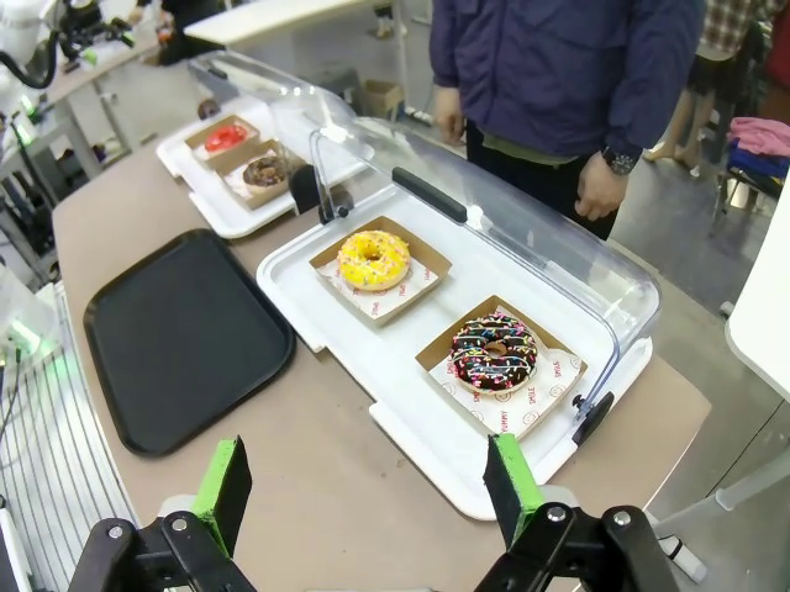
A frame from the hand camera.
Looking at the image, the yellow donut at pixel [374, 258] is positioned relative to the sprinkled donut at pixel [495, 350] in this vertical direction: up.
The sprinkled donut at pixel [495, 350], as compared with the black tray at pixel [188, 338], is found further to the right in the image.
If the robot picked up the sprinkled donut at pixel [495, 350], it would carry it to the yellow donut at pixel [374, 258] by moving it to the left in the frame.
